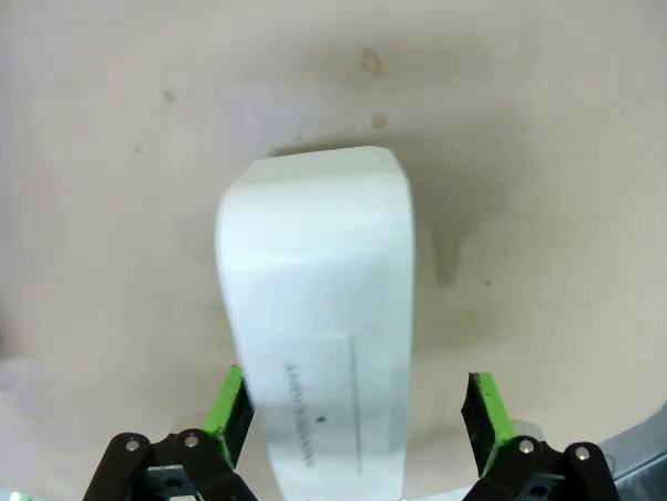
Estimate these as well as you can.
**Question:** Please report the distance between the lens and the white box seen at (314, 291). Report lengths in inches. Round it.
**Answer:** roughly 4 inches

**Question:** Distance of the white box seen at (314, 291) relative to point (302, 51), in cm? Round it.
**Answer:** roughly 9 centimeters

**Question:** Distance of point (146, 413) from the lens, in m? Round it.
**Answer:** roughly 0.22 meters

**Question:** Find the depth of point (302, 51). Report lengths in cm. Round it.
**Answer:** roughly 13 centimeters

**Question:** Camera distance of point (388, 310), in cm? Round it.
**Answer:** roughly 10 centimeters

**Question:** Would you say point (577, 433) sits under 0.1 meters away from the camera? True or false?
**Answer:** false

